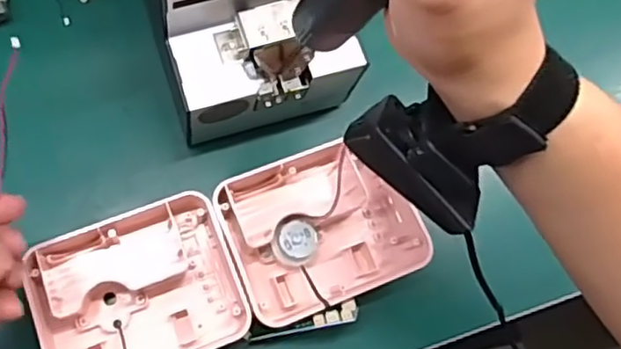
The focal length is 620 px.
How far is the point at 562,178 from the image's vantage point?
285mm

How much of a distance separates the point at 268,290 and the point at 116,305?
0.105 m

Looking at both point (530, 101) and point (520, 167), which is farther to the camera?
point (520, 167)

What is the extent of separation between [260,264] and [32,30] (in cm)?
25.4

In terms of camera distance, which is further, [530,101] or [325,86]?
[325,86]

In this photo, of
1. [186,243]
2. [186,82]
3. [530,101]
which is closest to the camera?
[530,101]

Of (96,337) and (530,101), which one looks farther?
(96,337)

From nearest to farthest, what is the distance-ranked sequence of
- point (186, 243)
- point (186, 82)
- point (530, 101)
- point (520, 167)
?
point (530, 101), point (520, 167), point (186, 82), point (186, 243)

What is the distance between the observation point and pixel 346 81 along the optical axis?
0.462m

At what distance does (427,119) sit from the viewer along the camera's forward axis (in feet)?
0.983

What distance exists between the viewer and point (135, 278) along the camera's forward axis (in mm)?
490

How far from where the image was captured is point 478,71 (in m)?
0.254

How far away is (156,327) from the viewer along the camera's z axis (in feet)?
1.390

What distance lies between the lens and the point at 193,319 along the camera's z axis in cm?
43.0

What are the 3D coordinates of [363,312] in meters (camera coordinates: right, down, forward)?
(0.034, 0.094, 0.457)

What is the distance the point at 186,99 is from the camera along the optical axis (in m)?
0.388

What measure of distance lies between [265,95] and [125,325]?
0.180 meters

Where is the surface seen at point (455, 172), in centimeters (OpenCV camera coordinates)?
(6.4, -0.2, 29.7)

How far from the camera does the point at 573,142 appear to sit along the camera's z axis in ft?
0.894

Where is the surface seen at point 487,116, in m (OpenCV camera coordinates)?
(0.073, -0.025, 0.273)

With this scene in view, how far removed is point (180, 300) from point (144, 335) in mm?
33

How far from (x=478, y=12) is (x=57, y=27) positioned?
14.02 inches

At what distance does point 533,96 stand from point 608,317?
0.131 metres
